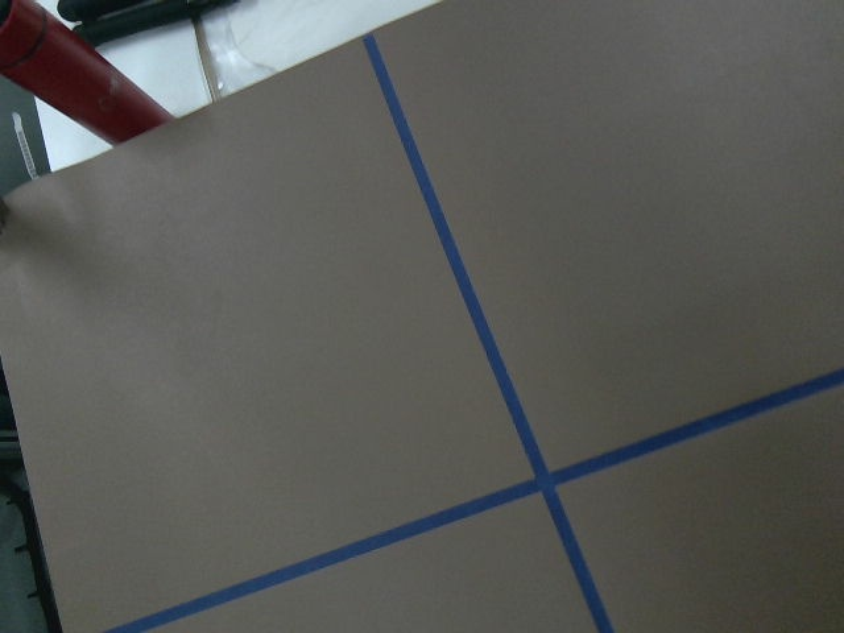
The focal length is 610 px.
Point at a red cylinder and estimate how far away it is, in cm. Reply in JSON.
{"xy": [45, 58], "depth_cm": 46.8}
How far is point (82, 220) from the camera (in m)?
0.546
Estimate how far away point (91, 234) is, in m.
0.542
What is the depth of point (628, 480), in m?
0.429
